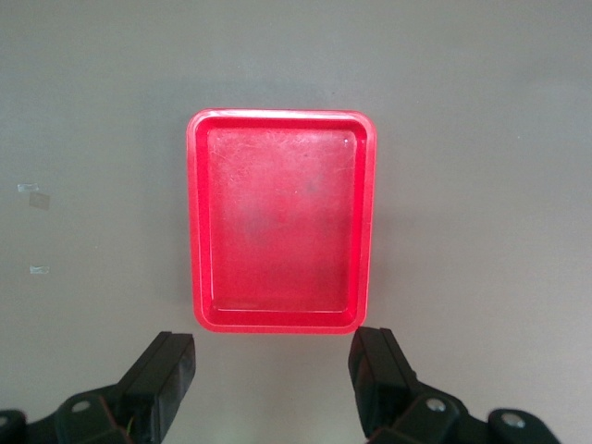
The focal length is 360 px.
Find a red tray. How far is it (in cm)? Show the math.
Position in the image: (282, 179)
Opposite edges: (278, 332), (282, 110)
Span in the image = sqrt((282 - 278)^2 + (332 - 110)^2) = 222 px
True span: about 33.2 cm
Distance from the camera = focal length * true span / span in the image = 360 * 33.2 / 222 = 53.8 cm
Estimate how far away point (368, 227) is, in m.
0.52
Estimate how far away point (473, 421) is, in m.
0.12
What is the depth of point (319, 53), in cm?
50.2
